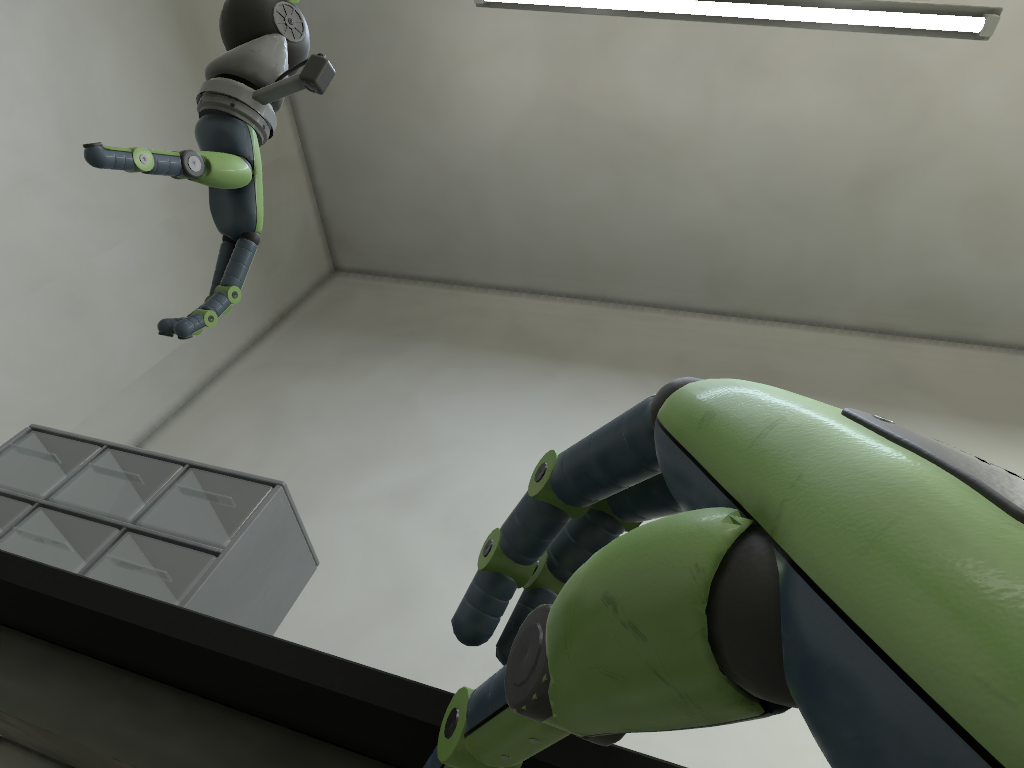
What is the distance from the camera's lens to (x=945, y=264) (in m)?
1.860

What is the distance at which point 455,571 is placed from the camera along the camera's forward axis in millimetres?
1396

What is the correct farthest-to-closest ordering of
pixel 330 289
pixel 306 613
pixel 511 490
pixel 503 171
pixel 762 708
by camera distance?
pixel 330 289
pixel 503 171
pixel 511 490
pixel 306 613
pixel 762 708

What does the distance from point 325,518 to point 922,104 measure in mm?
1964

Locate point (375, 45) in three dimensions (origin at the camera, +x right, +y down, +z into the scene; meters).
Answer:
(-0.457, -1.133, 1.986)

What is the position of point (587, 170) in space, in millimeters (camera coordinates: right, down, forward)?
(257, -728, 2023)

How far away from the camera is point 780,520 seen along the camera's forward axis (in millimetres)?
74

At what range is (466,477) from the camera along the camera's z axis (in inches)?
64.10

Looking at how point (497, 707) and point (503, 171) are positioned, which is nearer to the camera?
point (497, 707)

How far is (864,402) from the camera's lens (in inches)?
70.28

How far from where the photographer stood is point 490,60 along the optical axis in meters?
1.904

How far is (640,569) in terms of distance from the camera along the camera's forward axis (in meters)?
0.084

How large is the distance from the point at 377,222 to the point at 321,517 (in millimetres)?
1329

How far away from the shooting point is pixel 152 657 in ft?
0.703

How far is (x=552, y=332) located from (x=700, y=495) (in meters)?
2.085

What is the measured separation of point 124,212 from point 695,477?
1964 mm

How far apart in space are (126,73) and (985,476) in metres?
2.052

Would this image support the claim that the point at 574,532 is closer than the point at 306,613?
Yes

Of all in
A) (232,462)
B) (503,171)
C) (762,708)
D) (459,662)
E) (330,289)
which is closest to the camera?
(762,708)

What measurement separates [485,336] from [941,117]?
149.6 cm

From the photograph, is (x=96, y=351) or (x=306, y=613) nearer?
(x=306, y=613)

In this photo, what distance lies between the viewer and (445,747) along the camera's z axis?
0.461 feet

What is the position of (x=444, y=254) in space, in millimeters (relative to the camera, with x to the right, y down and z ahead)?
(-274, -526, 2408)
